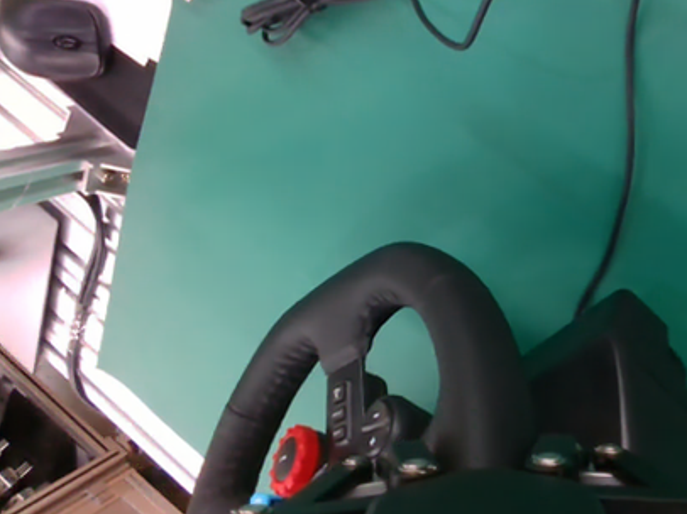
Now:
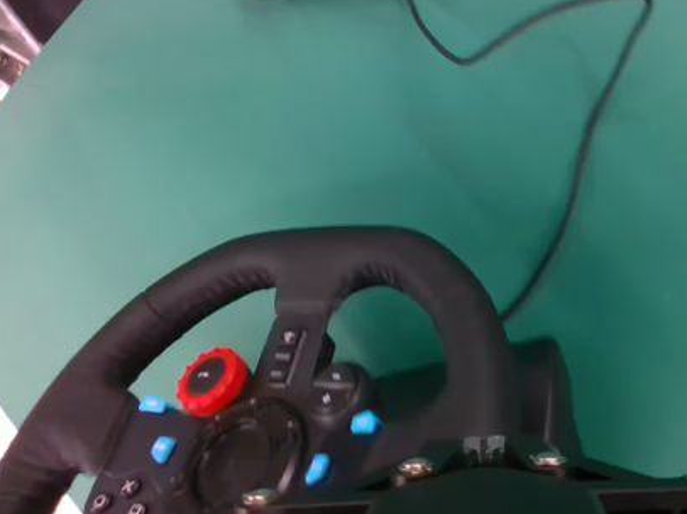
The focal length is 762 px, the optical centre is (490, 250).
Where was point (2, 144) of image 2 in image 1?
[138, 249]
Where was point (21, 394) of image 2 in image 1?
hidden
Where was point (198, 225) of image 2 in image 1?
[309, 282]
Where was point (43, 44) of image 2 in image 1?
[135, 149]
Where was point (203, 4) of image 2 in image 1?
[242, 68]
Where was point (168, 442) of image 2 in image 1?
out of view
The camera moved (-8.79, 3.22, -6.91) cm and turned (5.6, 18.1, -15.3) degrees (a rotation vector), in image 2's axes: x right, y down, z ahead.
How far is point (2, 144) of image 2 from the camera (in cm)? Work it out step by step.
Same point in image 1: (138, 249)
Lens distortion: small
Corrected for the turn = (138, 249) rotated by (-5.6, -18.1, 15.3) degrees = (-207, 180)
Parallax in x = -207 - 2 = -209 px
Pixels from centre = -207 - 490 = -697 px
Depth = (focal length · move right - pixels from centre · move ahead) / parallax = (762 · (-8.79) - (-697) · (-6.91)) / (-209) = (-6697.98 - 4816.27) / (-209) = -11514.25 / (-209) = 55.1 cm
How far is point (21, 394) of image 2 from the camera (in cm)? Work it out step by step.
Same point in image 1: hidden, so can't triangulate
Depth by eye ≈ 57.9 cm
